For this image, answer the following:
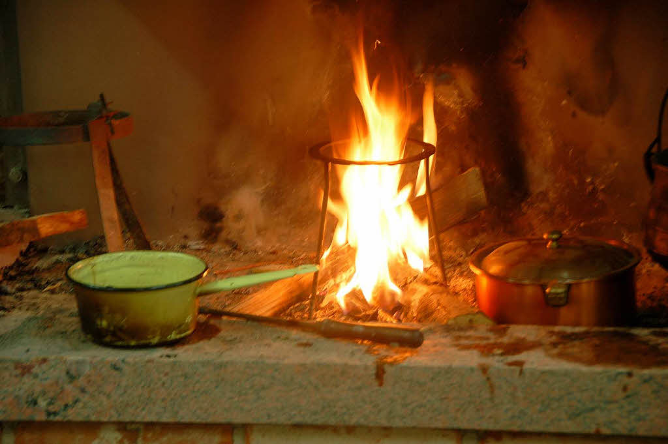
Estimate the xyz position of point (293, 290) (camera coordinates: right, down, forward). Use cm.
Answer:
(-13, 23, 269)

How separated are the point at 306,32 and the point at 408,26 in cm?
39

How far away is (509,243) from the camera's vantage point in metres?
2.57

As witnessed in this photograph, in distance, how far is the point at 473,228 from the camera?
3229 mm

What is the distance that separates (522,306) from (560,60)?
1.16 m

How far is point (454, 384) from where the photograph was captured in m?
1.91

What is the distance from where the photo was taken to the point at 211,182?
10.6ft

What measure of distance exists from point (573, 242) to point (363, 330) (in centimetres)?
85

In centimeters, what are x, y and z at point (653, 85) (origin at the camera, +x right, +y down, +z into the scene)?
(120, -51, 300)

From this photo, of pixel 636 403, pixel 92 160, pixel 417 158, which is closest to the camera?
pixel 636 403

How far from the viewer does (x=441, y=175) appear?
127 inches

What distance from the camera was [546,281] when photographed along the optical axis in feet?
7.51

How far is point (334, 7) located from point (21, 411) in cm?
185

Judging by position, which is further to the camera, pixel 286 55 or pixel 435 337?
pixel 286 55

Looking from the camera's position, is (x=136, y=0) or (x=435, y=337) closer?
(x=435, y=337)

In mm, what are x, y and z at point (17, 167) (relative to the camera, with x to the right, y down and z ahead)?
(-1266, -217, 3217)

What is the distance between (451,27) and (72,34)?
1455mm

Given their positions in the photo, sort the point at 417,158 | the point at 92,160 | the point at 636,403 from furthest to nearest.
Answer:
the point at 92,160 > the point at 417,158 > the point at 636,403

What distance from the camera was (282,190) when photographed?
3254 mm

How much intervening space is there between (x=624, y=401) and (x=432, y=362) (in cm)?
45

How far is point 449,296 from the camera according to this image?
8.66ft

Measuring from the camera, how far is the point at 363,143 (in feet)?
9.46

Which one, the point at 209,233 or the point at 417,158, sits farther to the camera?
the point at 209,233
